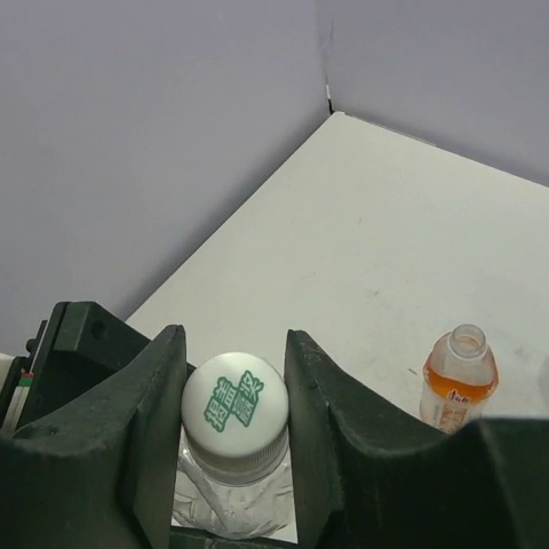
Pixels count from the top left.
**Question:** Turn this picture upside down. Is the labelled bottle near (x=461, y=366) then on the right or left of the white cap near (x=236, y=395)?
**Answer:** left

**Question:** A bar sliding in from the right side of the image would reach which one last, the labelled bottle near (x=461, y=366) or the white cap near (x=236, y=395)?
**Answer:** the white cap

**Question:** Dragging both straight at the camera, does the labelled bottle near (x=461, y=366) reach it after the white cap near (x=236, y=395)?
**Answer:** yes

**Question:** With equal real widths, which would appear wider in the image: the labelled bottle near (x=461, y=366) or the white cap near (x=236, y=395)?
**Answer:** the white cap

